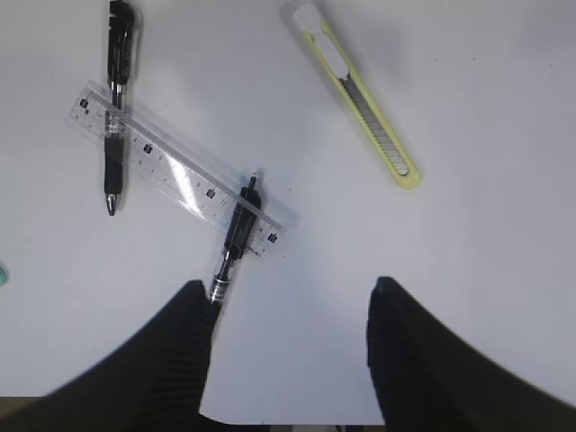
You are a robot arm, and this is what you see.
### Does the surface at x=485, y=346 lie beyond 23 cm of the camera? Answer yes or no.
Yes

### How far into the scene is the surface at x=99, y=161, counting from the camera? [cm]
30.6 cm

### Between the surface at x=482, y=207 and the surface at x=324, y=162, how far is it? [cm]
10.3 cm

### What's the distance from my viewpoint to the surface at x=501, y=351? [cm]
29.7 cm

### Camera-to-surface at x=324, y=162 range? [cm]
28.6 cm

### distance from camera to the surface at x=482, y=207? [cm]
27.9 cm

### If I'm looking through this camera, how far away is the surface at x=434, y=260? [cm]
29.0 cm

